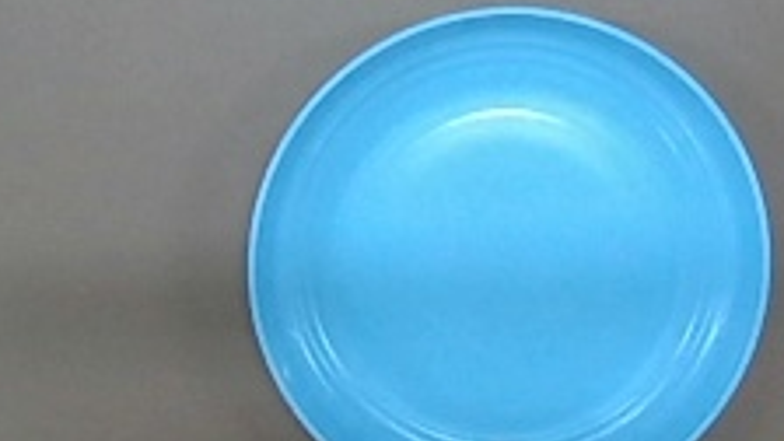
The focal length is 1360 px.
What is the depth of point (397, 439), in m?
0.532
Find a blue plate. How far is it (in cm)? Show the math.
Position in the image: (505, 257)
Edges: (250, 262), (768, 262)
Size in the image = 768 − 250 = 518 px
Physical size ≈ 19.7 cm
Distance from the camera = focal length × physical size / size in the image = 1360 × 19.7 / 518 = 51.7 cm
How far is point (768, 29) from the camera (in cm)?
52.7
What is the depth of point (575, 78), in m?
0.517
